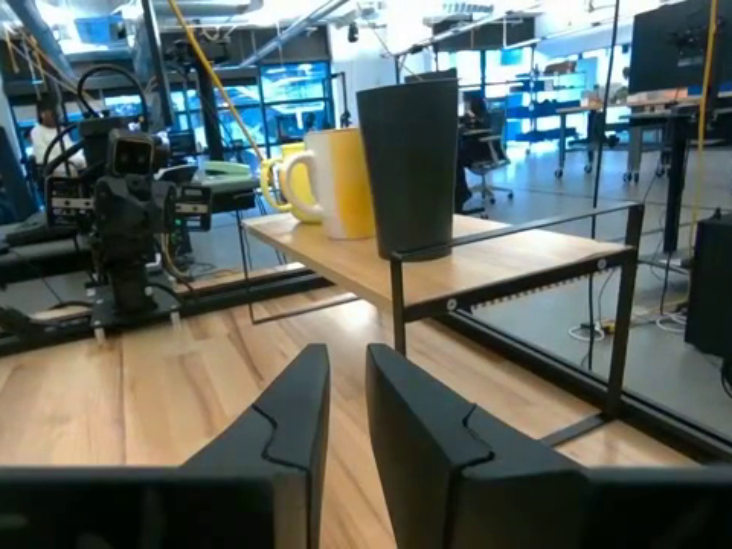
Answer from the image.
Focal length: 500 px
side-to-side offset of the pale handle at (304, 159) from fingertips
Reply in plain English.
Probably 1.3 cm left.

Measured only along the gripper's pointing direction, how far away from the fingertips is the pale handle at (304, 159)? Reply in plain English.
37.6 cm.

